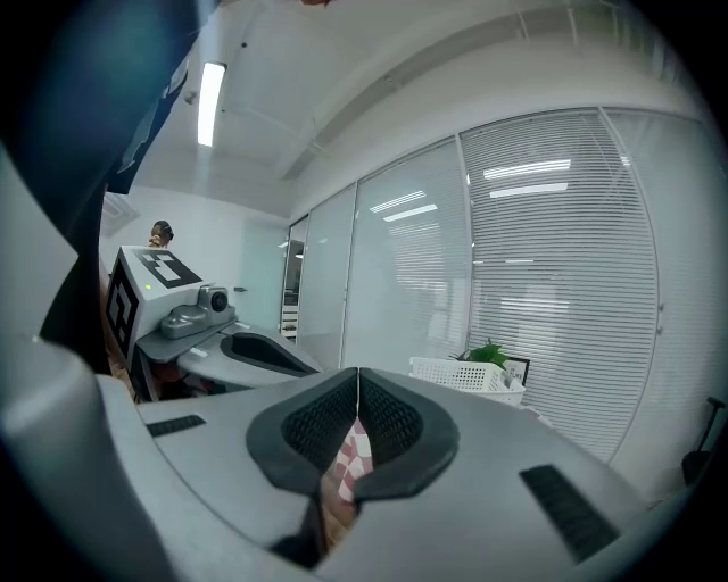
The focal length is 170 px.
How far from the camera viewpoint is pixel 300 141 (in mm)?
2259

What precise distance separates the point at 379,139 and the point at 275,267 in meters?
2.890

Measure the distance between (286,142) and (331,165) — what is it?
3.508 ft

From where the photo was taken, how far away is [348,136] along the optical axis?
2.103 meters

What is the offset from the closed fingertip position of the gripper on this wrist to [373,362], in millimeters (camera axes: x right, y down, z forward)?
(107, 599, 1308)

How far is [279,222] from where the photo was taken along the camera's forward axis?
3299 millimetres

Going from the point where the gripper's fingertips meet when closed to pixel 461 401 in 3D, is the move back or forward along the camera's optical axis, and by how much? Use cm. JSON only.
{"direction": "back", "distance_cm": 3.4}

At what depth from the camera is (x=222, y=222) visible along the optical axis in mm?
2574

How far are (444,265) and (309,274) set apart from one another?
1.883 metres

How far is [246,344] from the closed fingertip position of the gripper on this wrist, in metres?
0.102

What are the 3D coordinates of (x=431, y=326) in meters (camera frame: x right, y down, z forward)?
(0.461, 0.266, 1.080)

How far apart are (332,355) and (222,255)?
8.891 ft

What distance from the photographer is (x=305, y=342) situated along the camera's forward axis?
7.691ft

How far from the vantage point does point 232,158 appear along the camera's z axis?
247.7cm

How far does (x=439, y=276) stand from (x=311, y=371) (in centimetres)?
110.9

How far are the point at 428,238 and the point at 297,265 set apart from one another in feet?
9.470

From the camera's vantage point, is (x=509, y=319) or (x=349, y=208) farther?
(x=349, y=208)

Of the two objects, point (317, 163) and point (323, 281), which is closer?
point (323, 281)

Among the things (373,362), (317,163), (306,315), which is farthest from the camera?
(317,163)

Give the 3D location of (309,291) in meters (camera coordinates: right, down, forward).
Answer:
(-0.738, 0.068, 2.374)

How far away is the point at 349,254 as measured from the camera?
1795mm

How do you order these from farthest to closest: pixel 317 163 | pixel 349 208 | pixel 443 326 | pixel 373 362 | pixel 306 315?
1. pixel 317 163
2. pixel 306 315
3. pixel 349 208
4. pixel 373 362
5. pixel 443 326

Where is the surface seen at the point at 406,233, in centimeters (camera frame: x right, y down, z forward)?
(35.0, -42.0, 129.9)

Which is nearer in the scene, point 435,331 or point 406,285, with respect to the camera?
point 435,331

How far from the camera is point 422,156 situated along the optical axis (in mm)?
1224

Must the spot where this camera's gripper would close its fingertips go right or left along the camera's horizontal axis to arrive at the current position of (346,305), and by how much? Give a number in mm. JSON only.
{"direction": "left", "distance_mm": 155}

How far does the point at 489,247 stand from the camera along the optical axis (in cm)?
85.0
